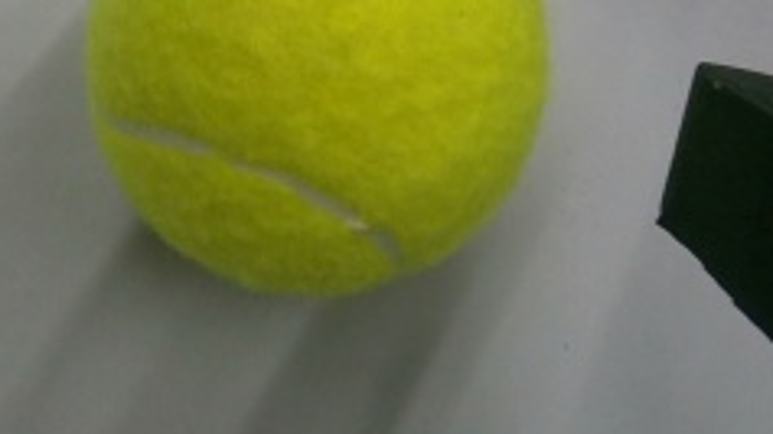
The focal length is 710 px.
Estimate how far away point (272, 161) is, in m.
0.078
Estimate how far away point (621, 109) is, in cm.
14.9
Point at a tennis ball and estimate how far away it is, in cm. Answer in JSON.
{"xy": [318, 31], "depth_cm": 7.4}
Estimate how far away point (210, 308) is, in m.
0.124
